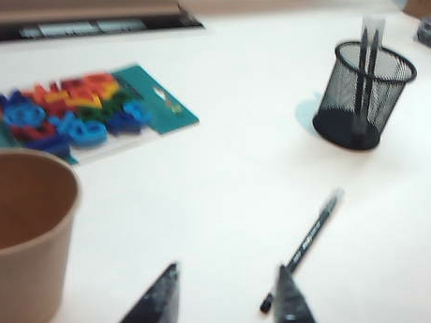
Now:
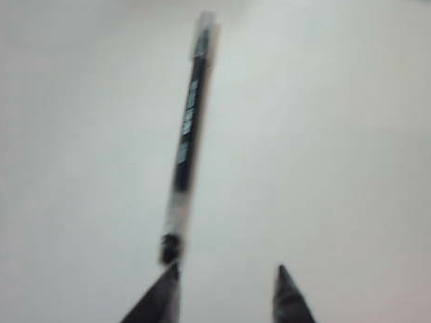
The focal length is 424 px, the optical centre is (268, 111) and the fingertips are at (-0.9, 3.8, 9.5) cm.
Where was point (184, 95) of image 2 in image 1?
[309, 227]
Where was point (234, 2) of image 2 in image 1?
[358, 192]
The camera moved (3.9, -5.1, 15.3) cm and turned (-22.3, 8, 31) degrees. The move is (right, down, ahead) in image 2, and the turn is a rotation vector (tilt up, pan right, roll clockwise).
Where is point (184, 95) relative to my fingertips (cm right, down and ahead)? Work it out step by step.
Same point in image 1: (309, 227)
Lens distortion: small
With the camera's turn undone = (309, 227) rotated by (22.3, -8, -31) degrees = (260, 45)
Parallax in x = 260 - 184 = 76 px
Pixels from centre = 260 - 268 = -8 px
Depth = (focal length · move right - pixels from centre · move ahead) / parallax = (424 · 3.9 - (-8) · 15.3) / 76 = (1653.6 - (-122.4)) / 76 = 1776 / 76 = 23.4 cm
Right of the camera = (x - centre x) · depth / focal length = (184 - 268) · 23.4 / 424 = -4.6 cm
Down from the camera = (y - centre y) · depth / focal length = (95 - 111) · 23.4 / 424 = -0.9 cm
Offset = (right, down, depth) - fingertips = (-4.6, -0.9, 23.4) - (-0.9, 3.8, 9.5) = (-3.7, -4.7, 13.9) cm
Would closing now pinch that exact spot? no
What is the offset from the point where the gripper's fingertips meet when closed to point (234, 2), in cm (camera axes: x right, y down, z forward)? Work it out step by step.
Same point in image 1: (358, 192)
Lens distortion: small
With the camera's turn undone = (358, 192) rotated by (22.3, -8, -31) degrees = (285, -10)
Parallax in x = 285 - 234 = 51 px
Pixels from centre = 285 - 268 = 17 px
Depth = (focal length · move right - pixels from centre · move ahead) / parallax = (424 · 3.9 - 17 · 15.3) / 51 = (1653.6 - 260.1) / 51 = 1393.5 / 51 = 27.3 cm
Right of the camera = (x - centre x) · depth / focal length = (234 - 268) · 27.3 / 424 = -2.2 cm
Down from the camera = (y - centre y) · depth / focal length = (2 - 111) · 27.3 / 424 = -7.0 cm
Offset = (right, down, depth) - fingertips = (-2.2, -7.0, 27.3) - (-0.9, 3.8, 9.5) = (-1.3, -10.8, 17.8) cm
Would closing now pinch that exact spot? no
